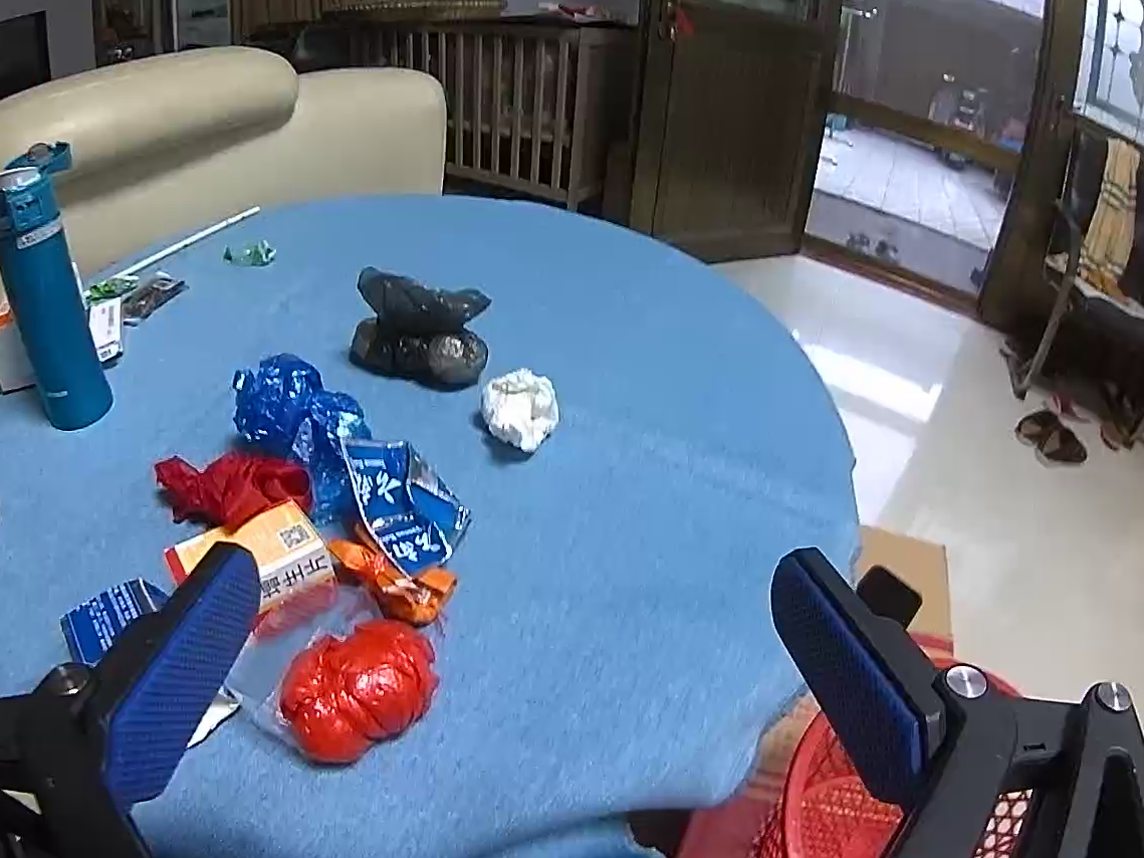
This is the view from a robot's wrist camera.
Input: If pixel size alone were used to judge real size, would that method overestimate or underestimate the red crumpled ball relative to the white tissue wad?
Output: overestimate
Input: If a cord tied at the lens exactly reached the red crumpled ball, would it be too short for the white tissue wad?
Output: yes
